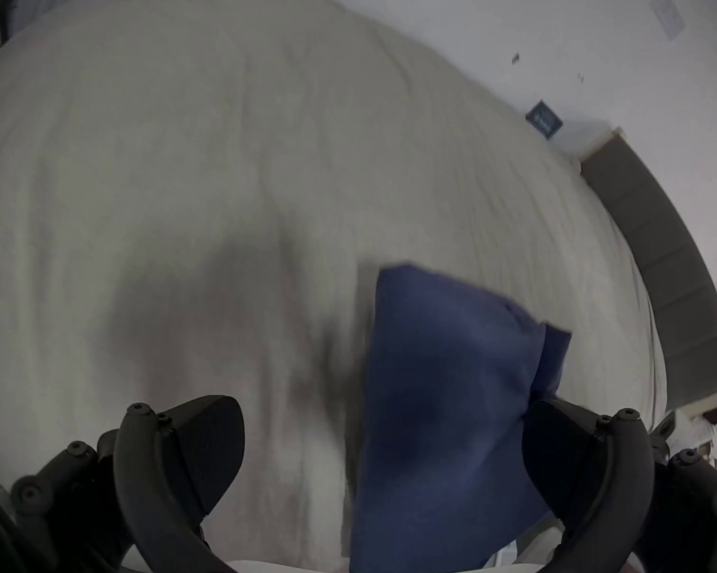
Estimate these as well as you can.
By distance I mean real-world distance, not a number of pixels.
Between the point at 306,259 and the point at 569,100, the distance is 51.7 inches.
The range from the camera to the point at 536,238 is 12.6 inches.
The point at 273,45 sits 9.3 inches from the camera.
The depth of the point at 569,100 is 28.1 inches.
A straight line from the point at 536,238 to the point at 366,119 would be 11.0 inches long.
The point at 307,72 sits 9.4 inches from the camera.
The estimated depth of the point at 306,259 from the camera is 6.3 inches.
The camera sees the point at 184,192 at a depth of 5.4 inches.
